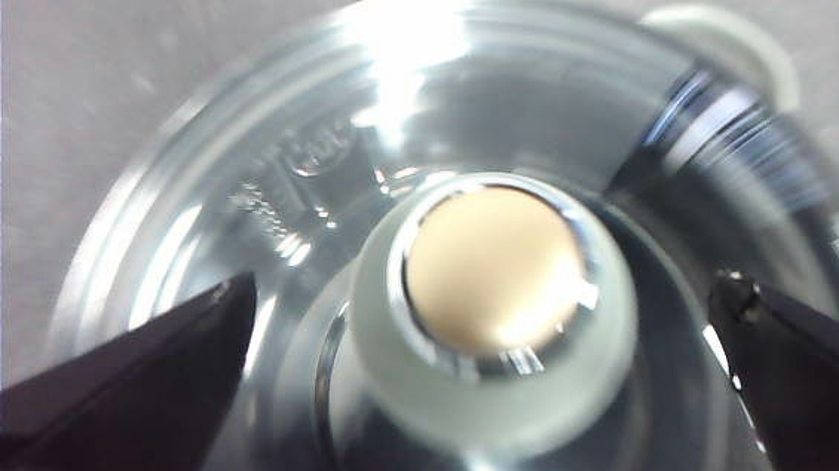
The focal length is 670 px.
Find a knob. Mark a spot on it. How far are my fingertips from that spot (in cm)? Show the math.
Where the fingertips would meet: pixel (486, 290), depth: about 13.3 cm
Knob: pixel (498, 309), depth: about 14.6 cm
Forward = object depth - fingertip depth = 14.6 - 13.3 = 1.3 cm
Right of the fingertips: about 0.3 cm
Down from the fingertips: about 0.7 cm
Distance = sqrt(forward^2 + right^2 + down^2) = sqrt(1.3^2 + 0.3^2 + 0.7^2) = 1.5 cm
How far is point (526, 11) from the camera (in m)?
0.25
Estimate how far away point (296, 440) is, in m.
0.27
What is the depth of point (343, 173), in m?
0.26
